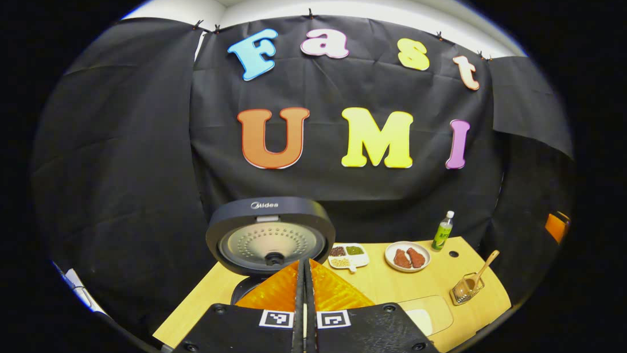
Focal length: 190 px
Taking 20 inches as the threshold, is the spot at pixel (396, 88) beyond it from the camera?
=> Yes.
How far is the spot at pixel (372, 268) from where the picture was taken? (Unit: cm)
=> Approx. 53.0 centimeters.
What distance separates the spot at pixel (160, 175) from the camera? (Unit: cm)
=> Approx. 58.3 centimeters.
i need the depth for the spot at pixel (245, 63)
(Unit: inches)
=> Approx. 27.4 inches.
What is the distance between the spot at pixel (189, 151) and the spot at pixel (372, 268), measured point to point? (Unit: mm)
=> Approx. 959 millimeters.
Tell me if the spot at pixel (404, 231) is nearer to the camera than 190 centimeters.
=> Yes.
